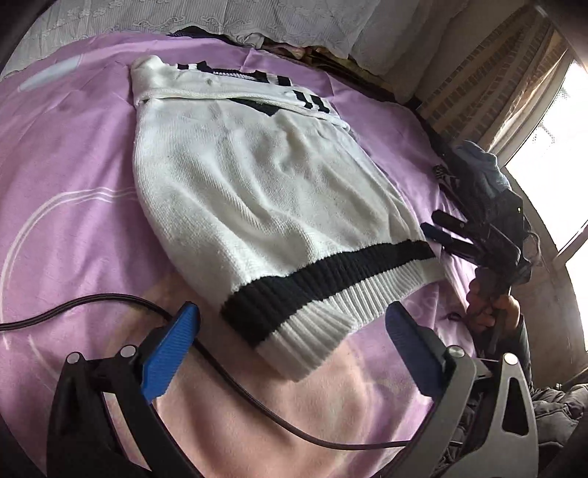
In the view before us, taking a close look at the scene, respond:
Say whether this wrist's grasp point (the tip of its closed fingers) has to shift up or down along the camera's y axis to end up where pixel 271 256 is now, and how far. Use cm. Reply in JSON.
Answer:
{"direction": "up", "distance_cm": 2.5}

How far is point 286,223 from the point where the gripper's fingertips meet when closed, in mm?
50

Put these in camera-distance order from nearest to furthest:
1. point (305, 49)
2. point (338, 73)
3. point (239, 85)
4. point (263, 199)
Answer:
point (263, 199) → point (239, 85) → point (305, 49) → point (338, 73)

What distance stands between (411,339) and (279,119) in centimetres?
28.3

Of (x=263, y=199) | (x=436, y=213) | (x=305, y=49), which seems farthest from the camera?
(x=305, y=49)

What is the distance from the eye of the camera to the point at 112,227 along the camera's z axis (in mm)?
109

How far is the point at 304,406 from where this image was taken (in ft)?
0.315

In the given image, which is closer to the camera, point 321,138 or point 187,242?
point 187,242

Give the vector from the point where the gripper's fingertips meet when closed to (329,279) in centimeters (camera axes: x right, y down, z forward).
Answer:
(2.5, -0.9, 1.7)

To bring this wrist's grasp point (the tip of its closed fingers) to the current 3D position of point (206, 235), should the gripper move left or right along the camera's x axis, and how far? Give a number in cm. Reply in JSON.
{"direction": "left", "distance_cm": 4.6}

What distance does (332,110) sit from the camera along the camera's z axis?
39.5cm

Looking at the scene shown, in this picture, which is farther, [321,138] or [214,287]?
[321,138]

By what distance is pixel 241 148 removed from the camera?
0.659 ft

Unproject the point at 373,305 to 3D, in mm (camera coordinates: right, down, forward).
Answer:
(59, 47, 152)

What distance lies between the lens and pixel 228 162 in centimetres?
18.1

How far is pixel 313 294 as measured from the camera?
137 millimetres

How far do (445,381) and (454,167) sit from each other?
649 millimetres

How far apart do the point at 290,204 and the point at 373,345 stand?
4.98 inches

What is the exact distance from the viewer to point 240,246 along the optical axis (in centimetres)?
12.3

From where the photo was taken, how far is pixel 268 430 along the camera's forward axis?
0.083m

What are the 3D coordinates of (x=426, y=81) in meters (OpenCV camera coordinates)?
(0.620, -0.735, 0.710)

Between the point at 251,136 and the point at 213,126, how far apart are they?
42 mm

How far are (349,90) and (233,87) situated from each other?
449 mm

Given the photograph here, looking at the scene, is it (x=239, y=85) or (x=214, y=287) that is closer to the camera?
(x=214, y=287)

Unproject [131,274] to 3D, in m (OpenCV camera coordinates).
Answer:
(-0.092, 0.019, 0.105)

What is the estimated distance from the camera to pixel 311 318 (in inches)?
4.12

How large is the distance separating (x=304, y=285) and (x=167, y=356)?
0.294ft
